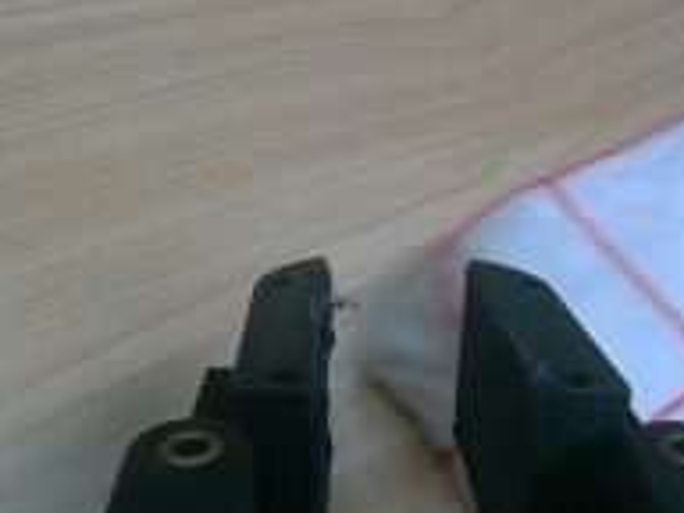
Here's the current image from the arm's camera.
<question>Between the point at (543, 315) and the point at (19, 279), which is at greater depth?
a. the point at (543, 315) b. the point at (19, 279)</question>
<answer>b. the point at (19, 279)</answer>
<question>Checking: how far is the point at (226, 119) from my camera right now?
a. 0.17 m b. 0.11 m</question>
<answer>a. 0.17 m</answer>
<question>How far does the point at (1, 461) lie from the point of view of this shot?
a. 0.06 m b. 0.12 m c. 0.24 m</question>
<answer>b. 0.12 m</answer>
<question>Is the point at (97, 55) less than 0.4 m from the camera?
a. No b. Yes</question>
<answer>b. Yes</answer>
<question>Determine whether the point at (529, 48) or the point at (596, 194) is closer to the camera.
a. the point at (596, 194) b. the point at (529, 48)</question>
<answer>a. the point at (596, 194)</answer>
<question>The point at (596, 194) is how far from the point at (529, 48)?
a. 0.17 m b. 0.36 m c. 0.08 m</question>
<answer>c. 0.08 m</answer>
